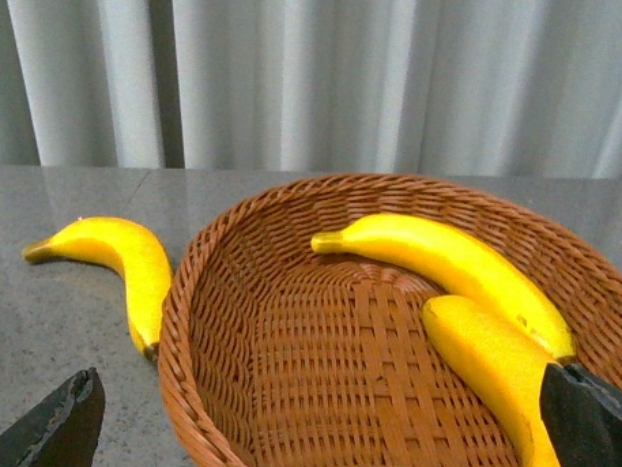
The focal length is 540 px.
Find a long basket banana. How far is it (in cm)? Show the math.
Pixel: (432, 248)
Endpoints: (351, 225), (561, 316)
Span in the image = sqrt((561 - 351)^2 + (316 - 225)^2) = 229 px
Physical span: about 15.6 cm
Distance = focal length * physical span / span in the image = 540 * 15.6 / 229 = 36.8 cm
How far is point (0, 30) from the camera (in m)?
0.605
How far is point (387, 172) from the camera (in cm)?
65.4
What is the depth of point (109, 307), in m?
0.395
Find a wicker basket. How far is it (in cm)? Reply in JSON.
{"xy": [313, 405], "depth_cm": 29.7}
